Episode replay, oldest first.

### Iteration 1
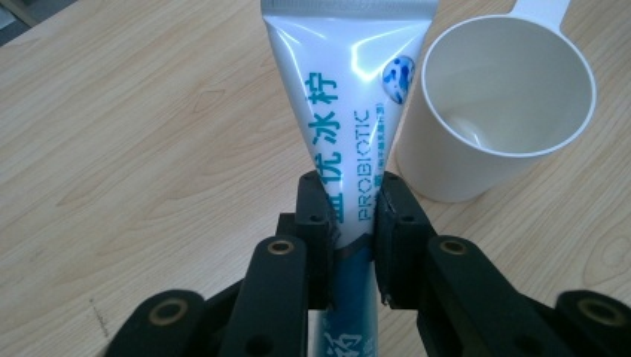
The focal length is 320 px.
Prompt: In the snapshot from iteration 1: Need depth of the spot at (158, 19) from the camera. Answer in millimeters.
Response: Approximately 302mm.


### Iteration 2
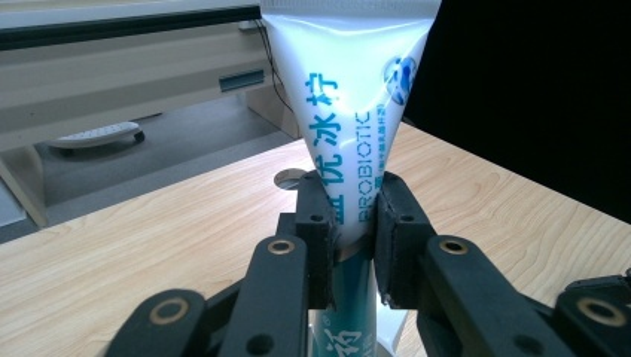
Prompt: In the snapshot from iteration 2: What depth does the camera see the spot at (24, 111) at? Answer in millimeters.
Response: Somewhere near 1048mm.

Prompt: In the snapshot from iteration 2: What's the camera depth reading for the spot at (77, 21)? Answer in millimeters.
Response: Around 899mm.

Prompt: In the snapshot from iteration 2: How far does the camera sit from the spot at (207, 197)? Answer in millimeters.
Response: Close to 401mm.

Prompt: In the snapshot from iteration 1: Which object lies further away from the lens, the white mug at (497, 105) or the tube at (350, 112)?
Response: Farther: the white mug

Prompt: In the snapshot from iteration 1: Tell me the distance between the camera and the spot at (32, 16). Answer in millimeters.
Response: 1097mm.

